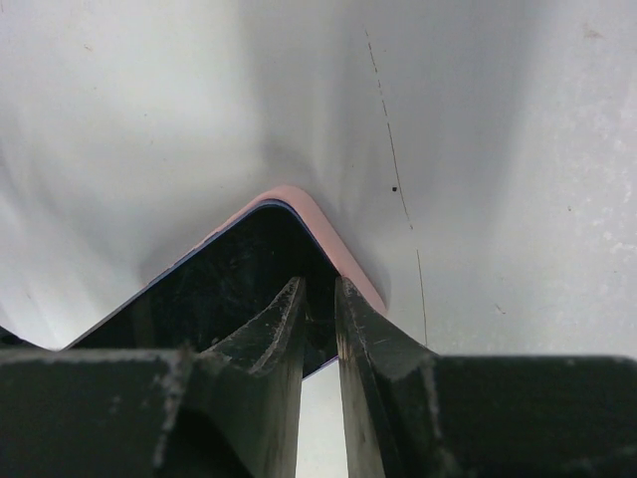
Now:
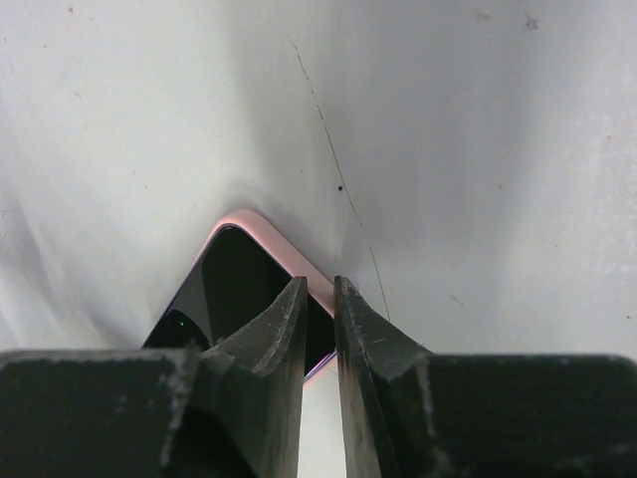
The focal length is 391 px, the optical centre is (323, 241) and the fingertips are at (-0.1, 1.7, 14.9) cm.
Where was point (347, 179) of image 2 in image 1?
[403, 182]
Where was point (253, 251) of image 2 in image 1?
[295, 231]
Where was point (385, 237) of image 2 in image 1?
[436, 242]
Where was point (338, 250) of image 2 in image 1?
[382, 247]
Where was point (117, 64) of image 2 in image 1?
[143, 19]
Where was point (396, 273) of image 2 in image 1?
[439, 277]
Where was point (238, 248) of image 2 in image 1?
[277, 227]
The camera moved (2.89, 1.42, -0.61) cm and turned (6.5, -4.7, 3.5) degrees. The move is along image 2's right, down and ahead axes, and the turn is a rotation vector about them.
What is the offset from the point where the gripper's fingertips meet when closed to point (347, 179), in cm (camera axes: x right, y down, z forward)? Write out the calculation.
Match in image 1: (403, 182)
Lens distortion: small
Without the rotation = (403, 182) rotated by (-6.5, 4.7, -3.5) degrees = (433, 220)
Parallax in x = 433 - 347 = 86 px
Pixels from centre = 433 - 323 = 110 px
Depth = (focal length · move right - pixels from centre · move ahead) / parallax = (391 · 2.89 - 110 · (-0.61)) / 86 = (1129.99 - (-67.1)) / 86 = 1197.09 / 86 = 13.9 cm
Right of the camera = (x - centre x) · depth / focal length = (347 - 323) · 13.9 / 391 = 0.9 cm
Down from the camera = (y - centre y) · depth / focal length = (179 - 241) · 13.9 / 391 = -2.2 cm
From the fingertips = (right, down, depth) - fingertips = (0.9, -2.2, 13.9) - (-0.1, 1.7, 14.9) = (1.0, -3.9, -1.0) cm
Between the fingers? no
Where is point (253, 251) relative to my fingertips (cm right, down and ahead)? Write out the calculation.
Match in image 1: (295, 231)
Lens distortion: small
Without the rotation = (295, 231) rotated by (-6.5, 4.7, -3.5) degrees = (328, 276)
Parallax in x = 328 - 253 = 75 px
Pixels from centre = 328 - 323 = 5 px
Depth = (focal length · move right - pixels from centre · move ahead) / parallax = (391 · 2.89 - 5 · (-0.61)) / 75 = (1129.99 - (-3.05)) / 75 = 1133.04 / 75 = 15.1 cm
Right of the camera = (x - centre x) · depth / focal length = (253 - 323) · 15.1 / 391 = -2.7 cm
Down from the camera = (y - centre y) · depth / focal length = (251 - 241) · 15.1 / 391 = 0.4 cm
From the fingertips = (right, down, depth) - fingertips = (-2.7, 0.4, 15.1) - (-0.1, 1.7, 14.9) = (-2.6, -1.3, 0.2) cm
Between the fingers? maybe
